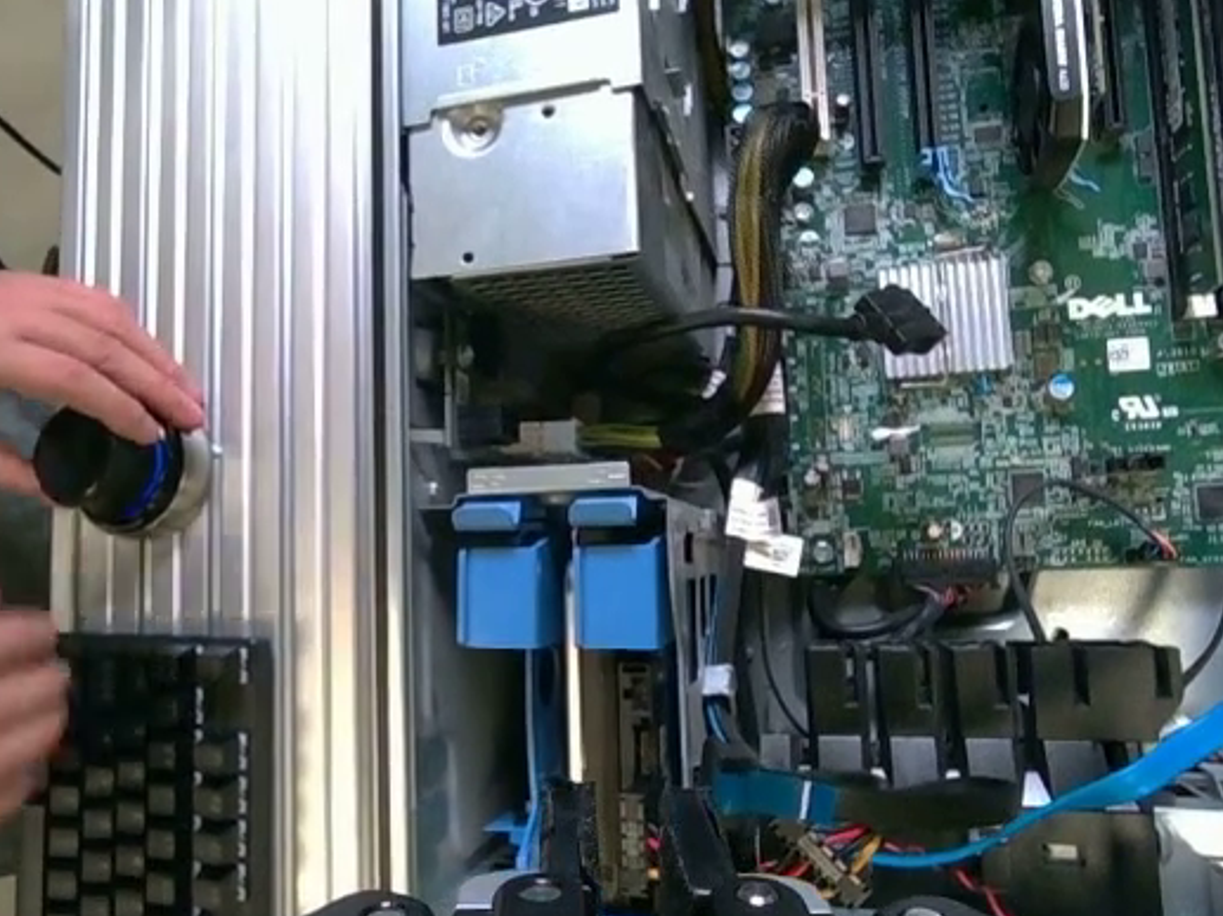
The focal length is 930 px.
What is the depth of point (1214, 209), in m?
0.301
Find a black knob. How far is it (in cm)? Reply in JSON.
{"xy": [107, 476], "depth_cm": 41.7}
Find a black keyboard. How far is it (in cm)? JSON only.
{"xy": [154, 872], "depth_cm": 41.0}
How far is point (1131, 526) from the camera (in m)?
0.325
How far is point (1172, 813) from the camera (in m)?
0.248
